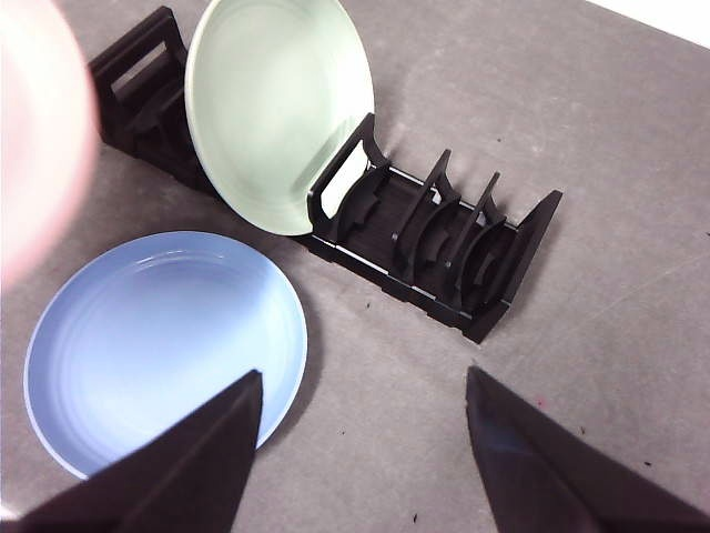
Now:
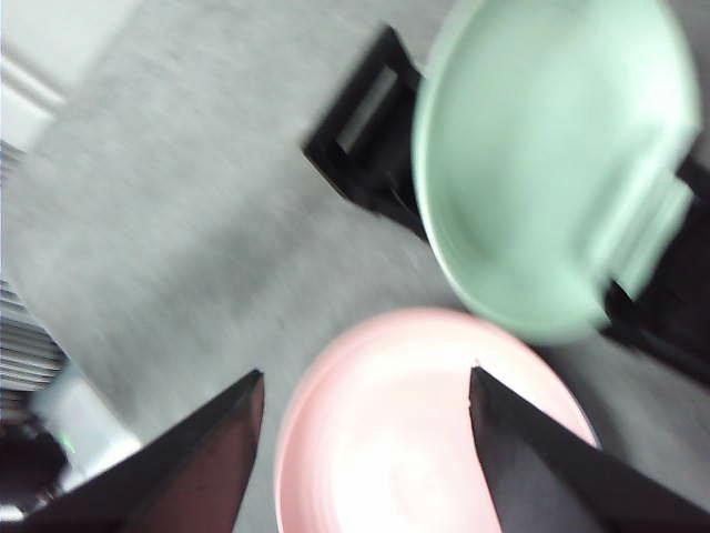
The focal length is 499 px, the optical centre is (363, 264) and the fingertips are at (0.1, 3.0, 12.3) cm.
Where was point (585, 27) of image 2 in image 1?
[309, 32]
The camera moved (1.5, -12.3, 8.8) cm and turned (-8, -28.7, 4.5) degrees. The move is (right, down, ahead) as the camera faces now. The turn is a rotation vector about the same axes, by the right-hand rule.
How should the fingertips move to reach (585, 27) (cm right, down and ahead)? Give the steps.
Match in image 1: (309, 32)
Lens distortion: small
Without the rotation = (309, 32) rotated by (8, 28.7, -4.5) degrees = (551, -85)
Parallax in y = -85 − 27 = -112 px
Pixels from centre = -85 − 264 = -349 px
Depth = (focal length × move down − pixels from centre × move ahead) ÷ parallax = (499 × (-12.3) − (-349) × 8.8) ÷ (-112) = (-6137.7 − (-3071.2)) ÷ (-112) = -3066.5 ÷ (-112) = 27.4 cm
Right of the camera = (x − centre x) × depth ÷ focal length = (585 − 363) × 27.4 ÷ 499 = 12.2 cm
Down from the camera = (y − centre y) × depth ÷ focal length = (27 − 264) × 27.4 ÷ 499 = -13.0 cm
Offset = (right, down, depth) − fingertips = (12.2, -13.0, 27.4) − (0.1, 3.0, 12.3) = (12.1, -16.0, 15.1) cm
Between the fingers? no
